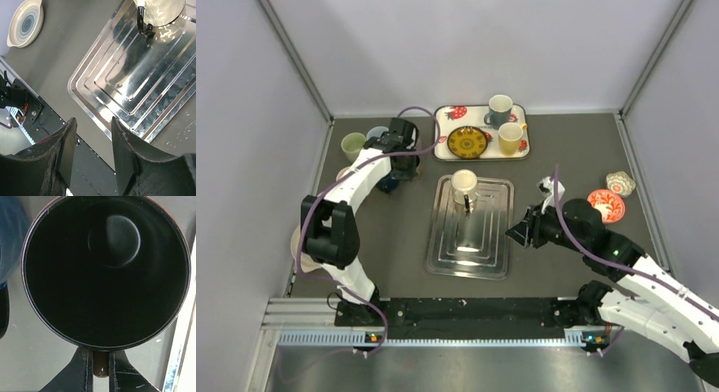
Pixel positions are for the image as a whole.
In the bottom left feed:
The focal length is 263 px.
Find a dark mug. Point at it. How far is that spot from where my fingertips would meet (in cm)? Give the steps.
Where the fingertips would meet: pixel (103, 347), depth ~ 14.9 cm
Dark mug: pixel (106, 276), depth ~ 16.3 cm
Forward = object depth - fingertip depth = 16.3 - 14.9 = 1.4 cm
Right of the fingertips ~ 0.2 cm
Down from the fingertips ~ -4.2 cm
Distance = sqrt(forward**2 + right**2 + down**2) = sqrt(1.4**2 + 0.2**2 + (-4.2)**2) = 4.4 cm
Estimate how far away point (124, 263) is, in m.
0.170
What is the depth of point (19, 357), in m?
0.273
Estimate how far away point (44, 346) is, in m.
0.267
